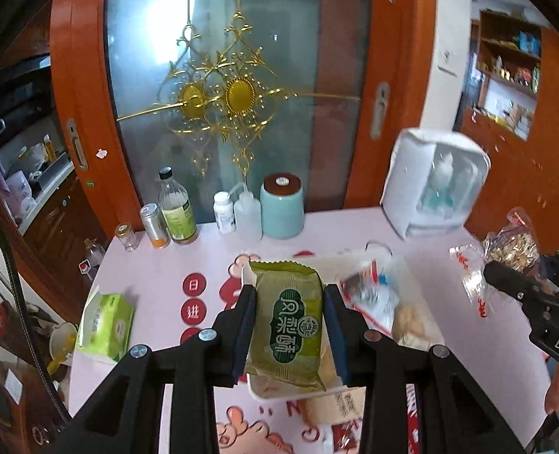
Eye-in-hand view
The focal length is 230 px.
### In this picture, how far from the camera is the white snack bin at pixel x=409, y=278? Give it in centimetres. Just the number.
38.5

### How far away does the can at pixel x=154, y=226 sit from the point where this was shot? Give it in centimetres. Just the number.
50.3

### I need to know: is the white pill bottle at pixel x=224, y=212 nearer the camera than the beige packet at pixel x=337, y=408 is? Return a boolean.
false

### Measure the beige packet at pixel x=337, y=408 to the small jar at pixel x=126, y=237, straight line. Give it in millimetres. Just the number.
597

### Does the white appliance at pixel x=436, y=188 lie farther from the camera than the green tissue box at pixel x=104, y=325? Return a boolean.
true

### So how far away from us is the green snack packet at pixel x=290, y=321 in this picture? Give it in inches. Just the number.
4.1

